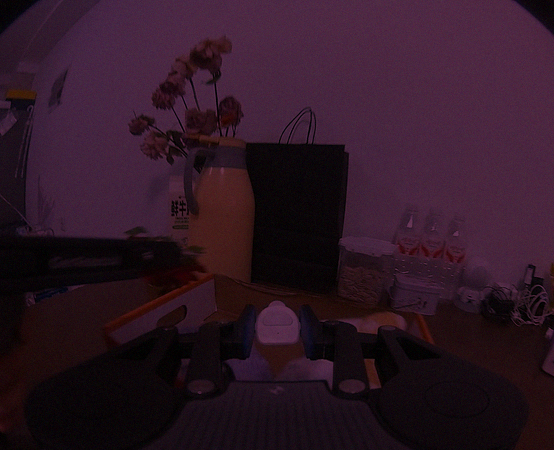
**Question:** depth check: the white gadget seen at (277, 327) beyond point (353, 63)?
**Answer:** No

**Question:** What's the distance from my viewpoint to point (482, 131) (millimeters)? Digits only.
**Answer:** 443

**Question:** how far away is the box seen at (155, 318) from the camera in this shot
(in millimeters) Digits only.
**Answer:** 283

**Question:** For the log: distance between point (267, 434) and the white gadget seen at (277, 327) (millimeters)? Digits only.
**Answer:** 84

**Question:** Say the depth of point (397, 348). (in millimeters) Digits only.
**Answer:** 74

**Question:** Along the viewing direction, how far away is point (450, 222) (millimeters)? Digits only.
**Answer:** 523

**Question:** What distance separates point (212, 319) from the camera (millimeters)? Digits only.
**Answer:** 392

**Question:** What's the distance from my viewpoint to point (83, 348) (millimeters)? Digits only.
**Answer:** 258

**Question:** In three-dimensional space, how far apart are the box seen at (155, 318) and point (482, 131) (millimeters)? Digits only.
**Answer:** 787

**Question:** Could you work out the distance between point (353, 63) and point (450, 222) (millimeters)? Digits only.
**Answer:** 481

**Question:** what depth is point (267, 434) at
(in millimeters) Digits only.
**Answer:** 41

